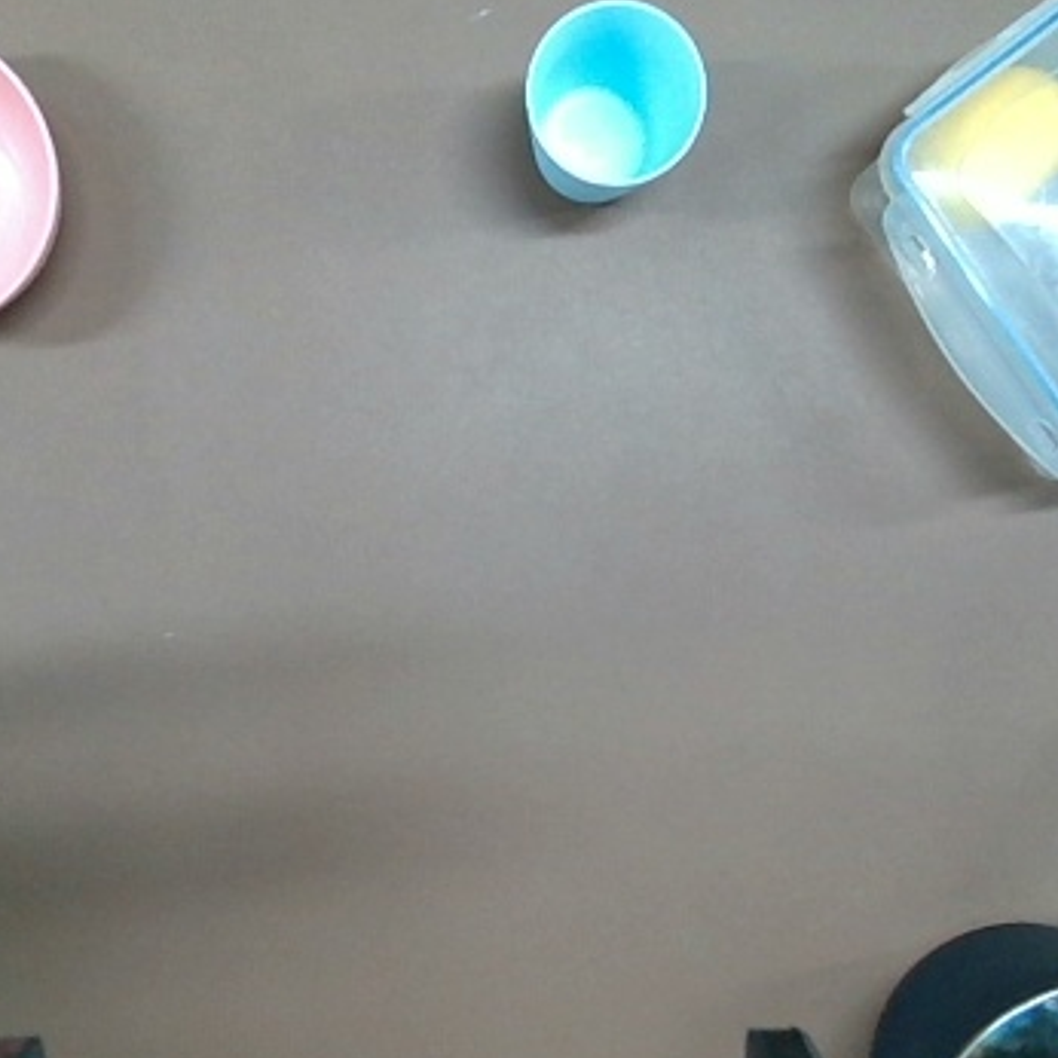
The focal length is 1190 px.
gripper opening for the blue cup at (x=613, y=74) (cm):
8.2
